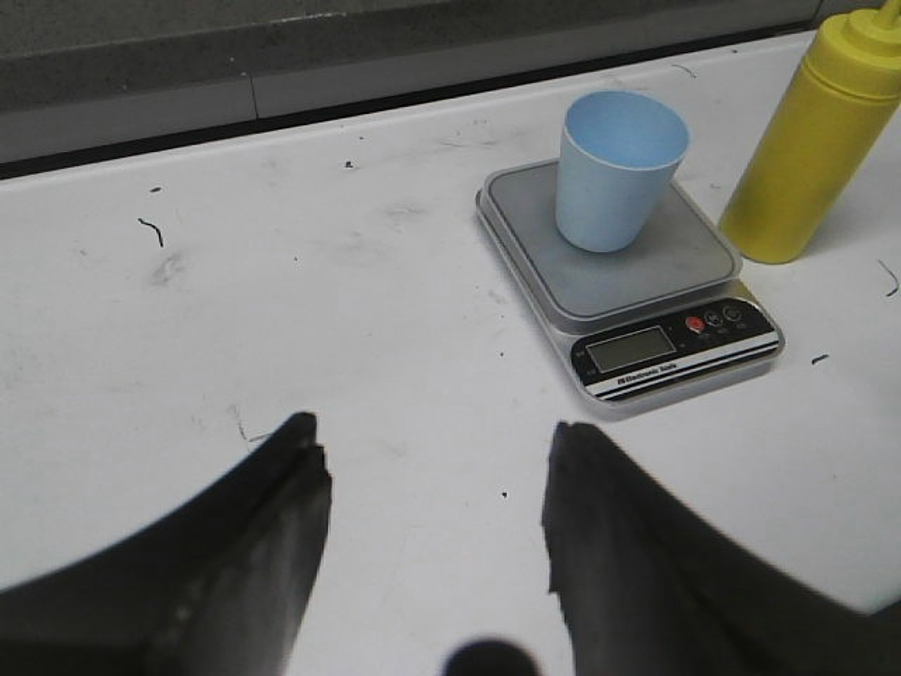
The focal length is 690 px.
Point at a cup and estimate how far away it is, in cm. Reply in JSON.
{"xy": [624, 144], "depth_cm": 44.6}
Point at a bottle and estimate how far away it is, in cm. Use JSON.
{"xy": [842, 95], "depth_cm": 41.1}
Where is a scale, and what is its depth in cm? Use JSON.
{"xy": [652, 323], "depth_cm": 44.7}
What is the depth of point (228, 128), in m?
0.575
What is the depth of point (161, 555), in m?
0.074
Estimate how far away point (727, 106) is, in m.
0.649
